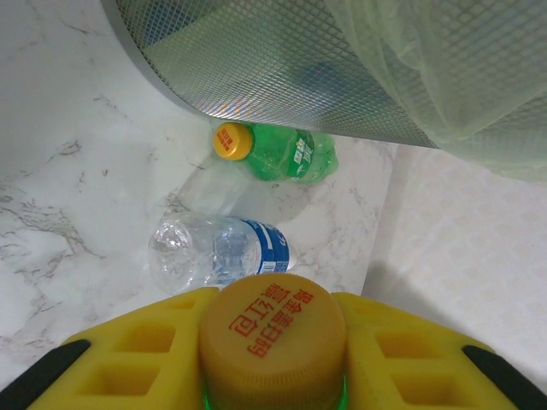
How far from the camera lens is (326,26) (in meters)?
0.127

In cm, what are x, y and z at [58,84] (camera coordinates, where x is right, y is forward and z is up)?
(-12.5, 19.4, 7.0)

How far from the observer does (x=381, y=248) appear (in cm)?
77.9

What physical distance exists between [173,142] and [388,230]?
2.071 ft

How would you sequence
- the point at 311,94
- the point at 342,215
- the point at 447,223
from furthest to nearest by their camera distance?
the point at 447,223
the point at 342,215
the point at 311,94

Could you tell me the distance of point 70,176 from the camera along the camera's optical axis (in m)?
0.208

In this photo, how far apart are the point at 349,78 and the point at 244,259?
184 millimetres

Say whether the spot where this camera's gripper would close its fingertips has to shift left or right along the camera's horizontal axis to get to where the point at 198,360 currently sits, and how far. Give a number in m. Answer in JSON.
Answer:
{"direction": "left", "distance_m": 0.017}

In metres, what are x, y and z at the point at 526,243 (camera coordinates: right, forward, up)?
(0.486, 0.633, -0.075)

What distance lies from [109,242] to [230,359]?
0.204 meters

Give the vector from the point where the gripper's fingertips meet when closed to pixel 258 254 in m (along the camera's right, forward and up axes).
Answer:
(-0.013, 0.192, -0.014)

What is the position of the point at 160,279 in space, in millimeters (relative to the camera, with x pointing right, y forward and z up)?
(-94, 278, -64)

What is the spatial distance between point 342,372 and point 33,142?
0.205m

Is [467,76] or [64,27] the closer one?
[467,76]

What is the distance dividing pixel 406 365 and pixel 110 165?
223mm

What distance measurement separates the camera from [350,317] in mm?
75

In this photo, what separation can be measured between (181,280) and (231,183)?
10.2cm

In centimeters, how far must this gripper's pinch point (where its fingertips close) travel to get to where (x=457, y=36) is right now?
9.6

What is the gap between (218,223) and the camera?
306 millimetres

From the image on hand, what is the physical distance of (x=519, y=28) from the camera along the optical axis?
89mm

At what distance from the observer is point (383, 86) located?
13.4cm

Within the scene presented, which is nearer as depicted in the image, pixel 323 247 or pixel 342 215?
pixel 323 247

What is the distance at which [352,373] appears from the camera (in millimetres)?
69

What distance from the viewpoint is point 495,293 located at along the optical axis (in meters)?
0.642

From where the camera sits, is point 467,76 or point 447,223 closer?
point 467,76

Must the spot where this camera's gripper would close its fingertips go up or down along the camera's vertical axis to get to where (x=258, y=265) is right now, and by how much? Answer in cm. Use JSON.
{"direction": "down", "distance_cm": 2.3}

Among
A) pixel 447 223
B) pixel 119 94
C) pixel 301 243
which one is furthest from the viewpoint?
pixel 447 223
